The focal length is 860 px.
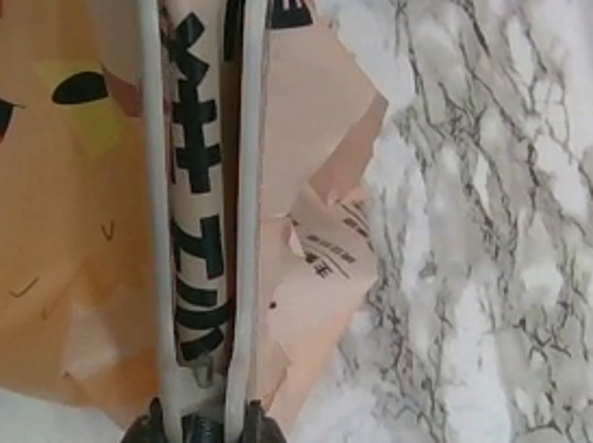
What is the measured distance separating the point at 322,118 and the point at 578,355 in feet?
0.70

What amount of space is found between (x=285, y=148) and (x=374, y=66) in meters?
0.17

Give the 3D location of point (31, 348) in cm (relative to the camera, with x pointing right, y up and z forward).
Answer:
(-6.4, -3.1, 20.1)

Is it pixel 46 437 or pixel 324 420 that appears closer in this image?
pixel 46 437

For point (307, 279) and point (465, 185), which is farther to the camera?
point (465, 185)

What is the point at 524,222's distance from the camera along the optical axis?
1.063ft

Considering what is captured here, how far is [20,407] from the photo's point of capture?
0.905 ft

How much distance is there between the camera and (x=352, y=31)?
30.9cm

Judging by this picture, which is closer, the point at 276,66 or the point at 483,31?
the point at 276,66

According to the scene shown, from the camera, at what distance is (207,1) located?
0.424 feet

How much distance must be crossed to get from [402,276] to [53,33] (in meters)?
0.17

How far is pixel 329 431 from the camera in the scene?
303mm

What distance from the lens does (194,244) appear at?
5.44 inches

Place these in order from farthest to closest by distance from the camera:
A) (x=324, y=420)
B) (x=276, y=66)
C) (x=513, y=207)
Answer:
(x=513, y=207) → (x=324, y=420) → (x=276, y=66)

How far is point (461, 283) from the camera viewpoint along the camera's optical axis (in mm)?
317

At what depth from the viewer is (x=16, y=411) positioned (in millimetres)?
275

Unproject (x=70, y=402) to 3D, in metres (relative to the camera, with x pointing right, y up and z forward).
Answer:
(-0.054, -0.043, 0.199)

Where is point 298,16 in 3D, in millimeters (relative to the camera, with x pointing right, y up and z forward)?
(0, 34, 147)

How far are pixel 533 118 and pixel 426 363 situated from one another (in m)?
0.10

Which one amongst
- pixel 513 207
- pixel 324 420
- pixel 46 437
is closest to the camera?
pixel 46 437

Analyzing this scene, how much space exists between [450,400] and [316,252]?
13.6 centimetres

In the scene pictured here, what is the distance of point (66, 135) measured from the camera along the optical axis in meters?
0.18

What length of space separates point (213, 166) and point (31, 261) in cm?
8.0
